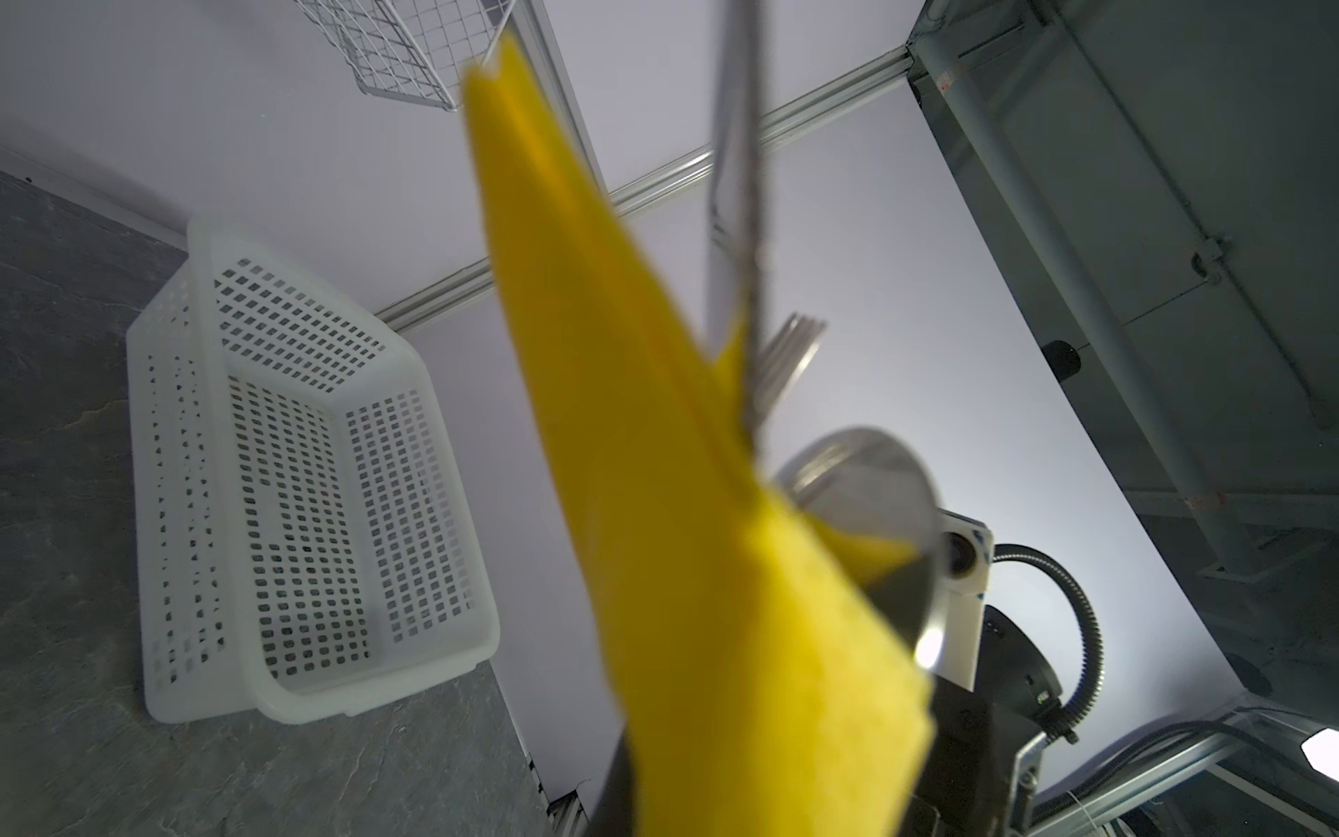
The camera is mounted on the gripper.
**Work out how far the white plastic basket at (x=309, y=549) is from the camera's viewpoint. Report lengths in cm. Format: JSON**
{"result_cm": 43.1}

